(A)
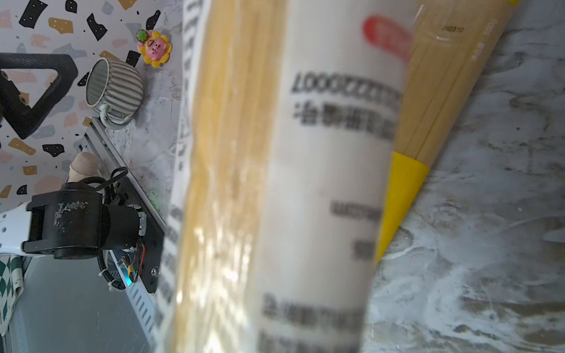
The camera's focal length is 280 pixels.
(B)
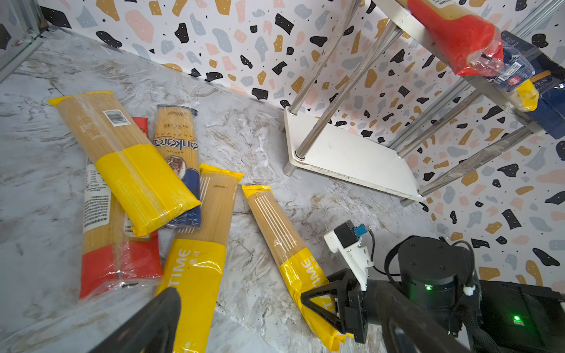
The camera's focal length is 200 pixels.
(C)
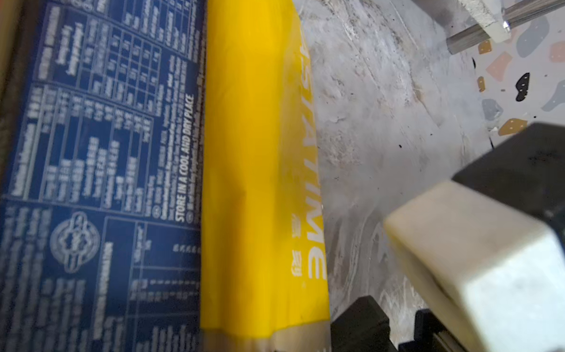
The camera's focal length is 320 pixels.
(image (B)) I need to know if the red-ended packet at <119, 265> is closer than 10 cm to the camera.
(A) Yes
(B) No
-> (B)
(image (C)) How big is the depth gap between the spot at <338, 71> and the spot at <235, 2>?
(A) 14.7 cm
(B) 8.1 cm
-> (A)
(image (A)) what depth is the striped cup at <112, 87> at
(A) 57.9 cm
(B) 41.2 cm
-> (B)
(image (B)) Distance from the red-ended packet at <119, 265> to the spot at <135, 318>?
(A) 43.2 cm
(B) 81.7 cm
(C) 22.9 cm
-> (C)
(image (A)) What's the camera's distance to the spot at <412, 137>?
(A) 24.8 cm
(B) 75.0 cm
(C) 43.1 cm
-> (A)
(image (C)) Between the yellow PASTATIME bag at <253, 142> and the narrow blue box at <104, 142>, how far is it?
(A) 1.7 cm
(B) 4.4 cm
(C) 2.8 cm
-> (B)
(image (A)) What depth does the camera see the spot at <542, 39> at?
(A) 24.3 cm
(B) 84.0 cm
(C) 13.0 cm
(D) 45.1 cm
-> (A)
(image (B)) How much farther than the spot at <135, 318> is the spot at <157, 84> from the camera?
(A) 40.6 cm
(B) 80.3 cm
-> (A)
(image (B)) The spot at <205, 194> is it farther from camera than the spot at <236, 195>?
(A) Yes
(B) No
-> (B)
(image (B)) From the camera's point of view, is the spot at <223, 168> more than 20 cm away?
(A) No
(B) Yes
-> (B)
